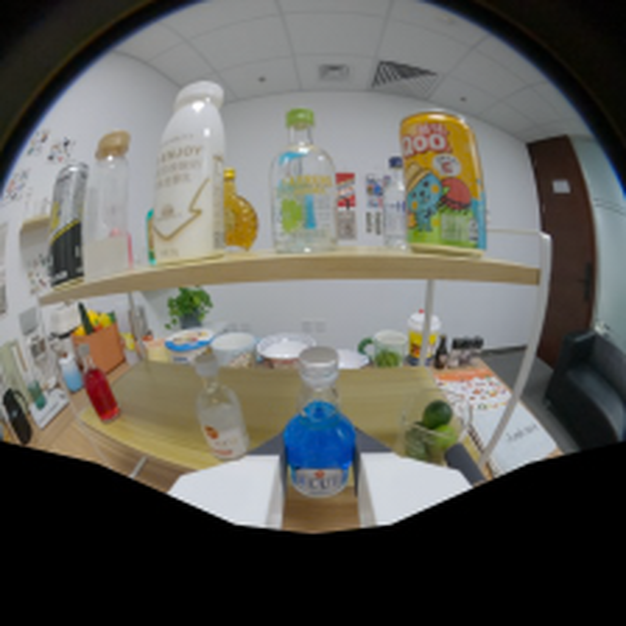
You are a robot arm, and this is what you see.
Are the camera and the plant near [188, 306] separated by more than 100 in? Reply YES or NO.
NO
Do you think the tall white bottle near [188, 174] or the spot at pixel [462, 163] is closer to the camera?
The spot at pixel [462, 163]
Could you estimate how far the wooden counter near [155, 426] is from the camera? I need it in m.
About 0.211 m
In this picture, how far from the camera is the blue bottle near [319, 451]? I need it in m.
About 0.097 m
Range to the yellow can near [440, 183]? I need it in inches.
About 4.2 in
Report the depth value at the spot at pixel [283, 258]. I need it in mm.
About 107 mm
